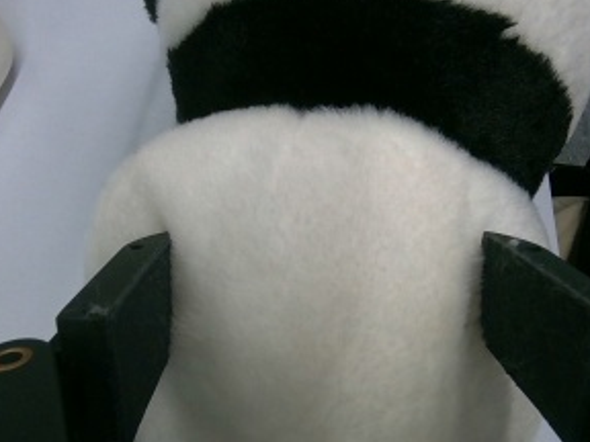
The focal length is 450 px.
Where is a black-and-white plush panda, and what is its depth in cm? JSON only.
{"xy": [380, 101], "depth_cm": 9.0}
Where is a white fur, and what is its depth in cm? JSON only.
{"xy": [326, 209], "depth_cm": 8.2}
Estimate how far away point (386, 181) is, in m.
0.08
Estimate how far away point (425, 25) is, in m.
0.10
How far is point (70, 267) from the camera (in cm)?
20.7
